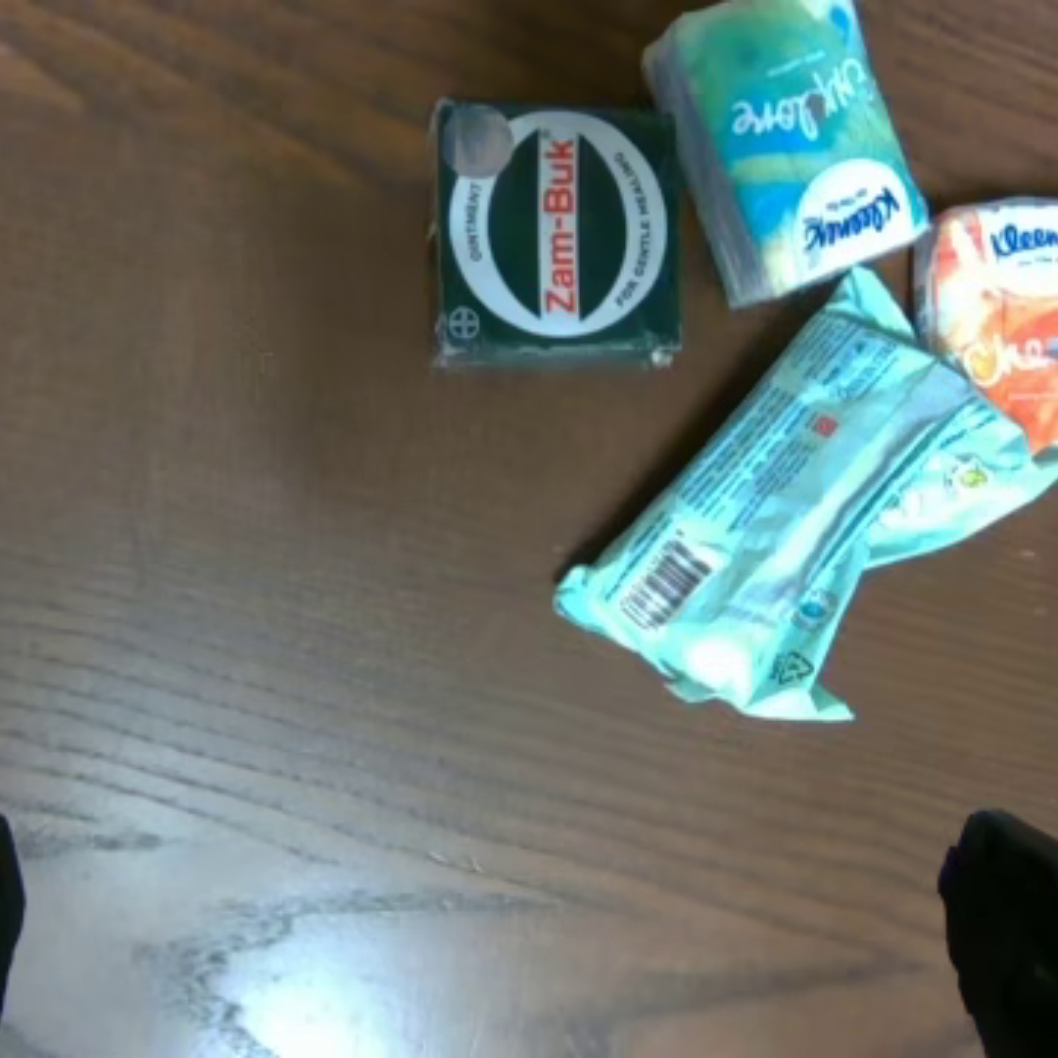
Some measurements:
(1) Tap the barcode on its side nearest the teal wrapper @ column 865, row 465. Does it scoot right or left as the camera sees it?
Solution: left
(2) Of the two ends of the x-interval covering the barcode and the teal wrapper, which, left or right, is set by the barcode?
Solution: left
